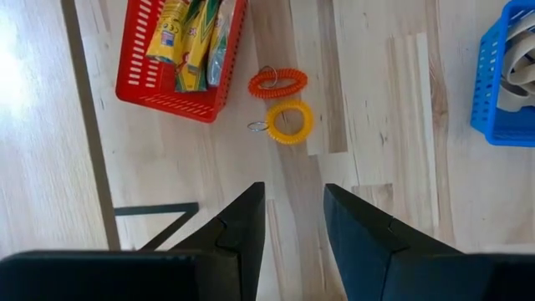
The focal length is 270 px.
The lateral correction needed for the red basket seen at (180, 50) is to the left.
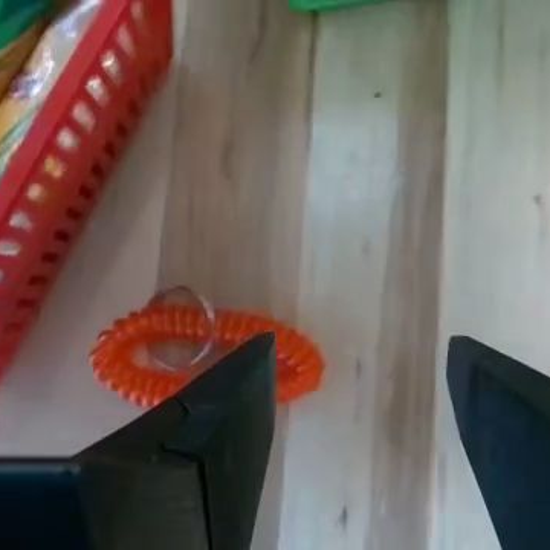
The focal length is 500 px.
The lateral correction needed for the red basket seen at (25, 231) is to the left.
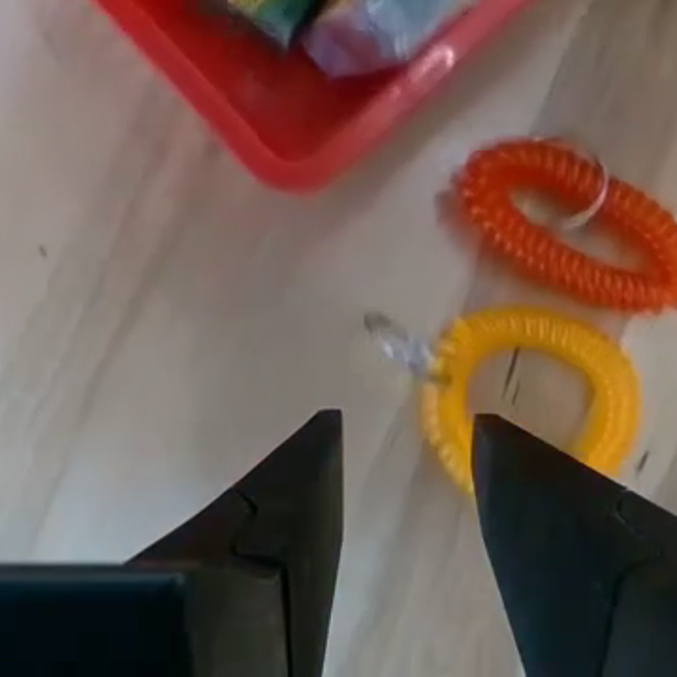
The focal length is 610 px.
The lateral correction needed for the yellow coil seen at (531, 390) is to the right.
